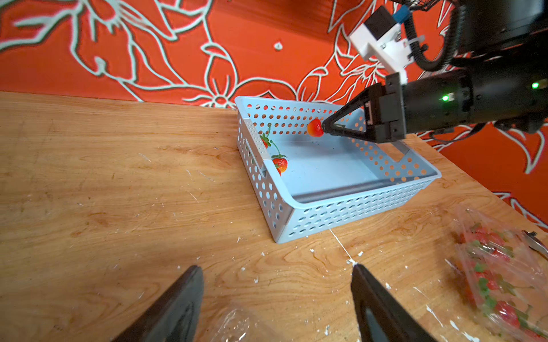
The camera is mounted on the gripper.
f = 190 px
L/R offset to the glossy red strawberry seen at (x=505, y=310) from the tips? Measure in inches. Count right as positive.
9.9
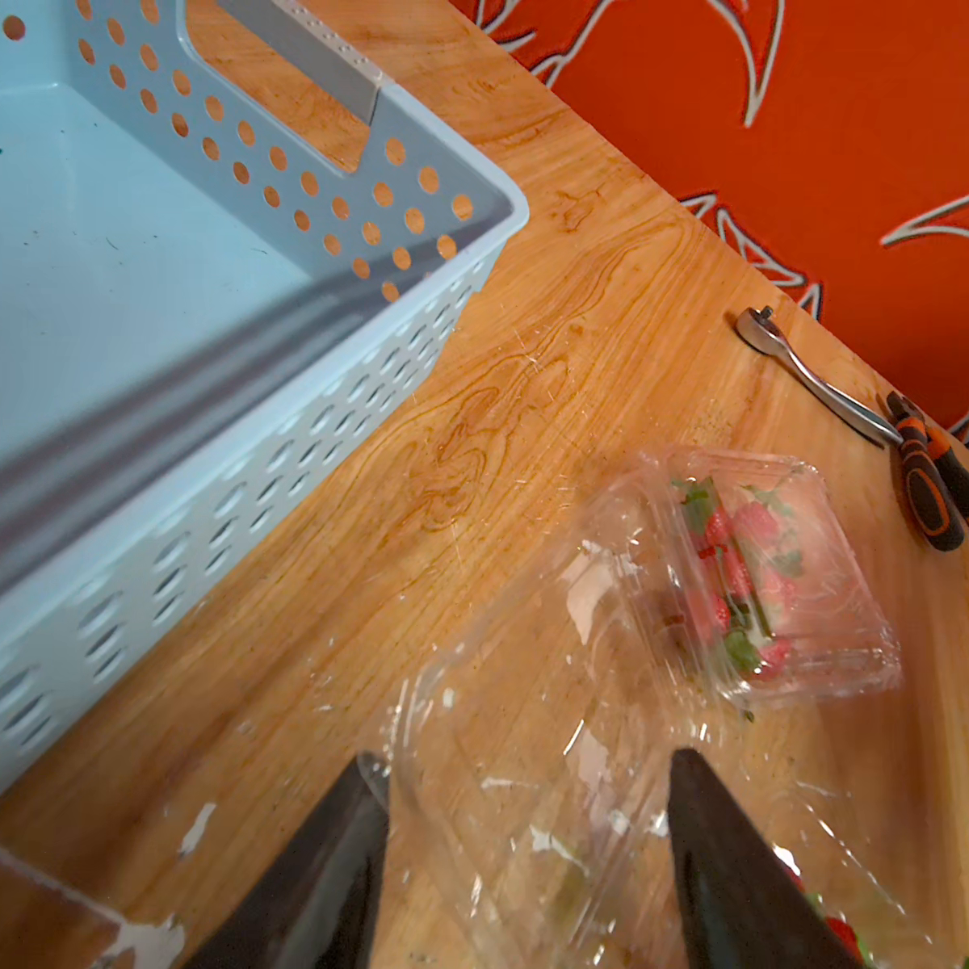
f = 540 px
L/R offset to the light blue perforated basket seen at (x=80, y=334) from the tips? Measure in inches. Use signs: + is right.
-5.6
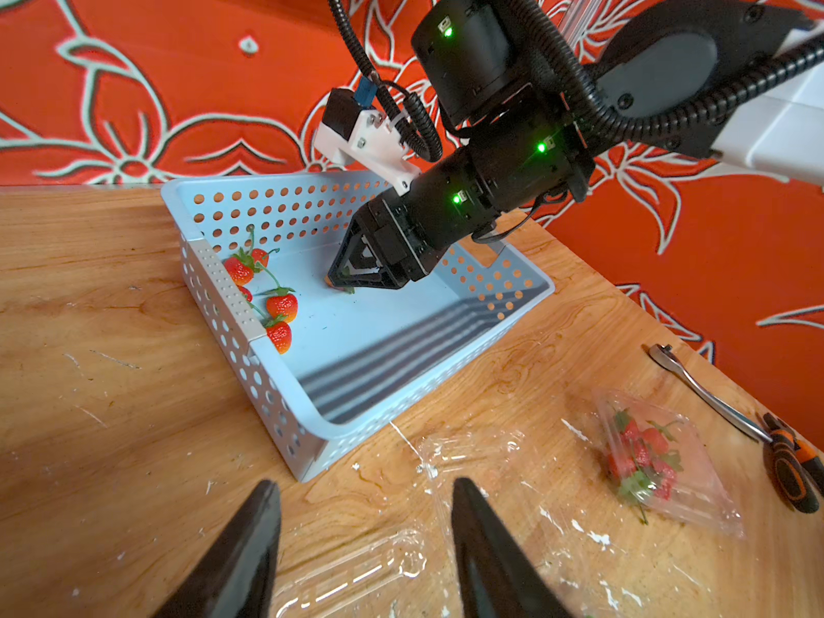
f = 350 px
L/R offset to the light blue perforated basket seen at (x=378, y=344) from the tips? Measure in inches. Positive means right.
0.5
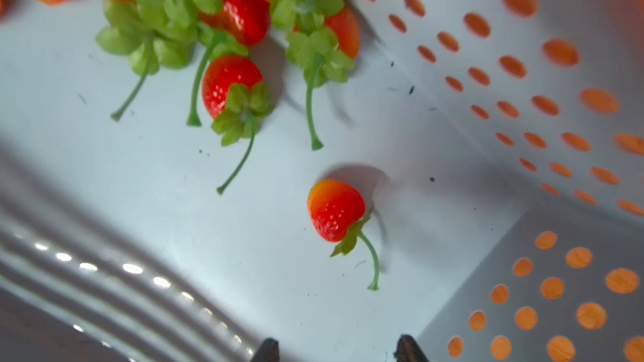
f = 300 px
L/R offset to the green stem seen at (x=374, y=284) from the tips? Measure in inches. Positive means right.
0.6
